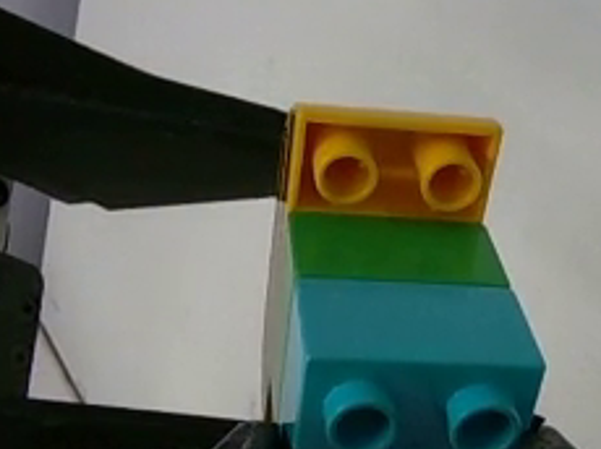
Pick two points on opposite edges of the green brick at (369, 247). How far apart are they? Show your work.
Real size: about 3.1 cm
Edges: (292, 244), (498, 254)
Apparent size = sqrt((498 - 292)^2 + (254 - 244)^2) = 206 px
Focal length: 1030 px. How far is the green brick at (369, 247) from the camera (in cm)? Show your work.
Depth = focal length * real size / apparent size = 1030 * 3.1 / 206 = 15.5 cm
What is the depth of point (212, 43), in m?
0.481
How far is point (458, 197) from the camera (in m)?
0.158
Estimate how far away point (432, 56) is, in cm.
35.6
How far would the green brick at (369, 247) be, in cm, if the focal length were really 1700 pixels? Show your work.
Depth = focal length * real size / apparent size = 1700 * 3.1 / 206 = 25.6 cm
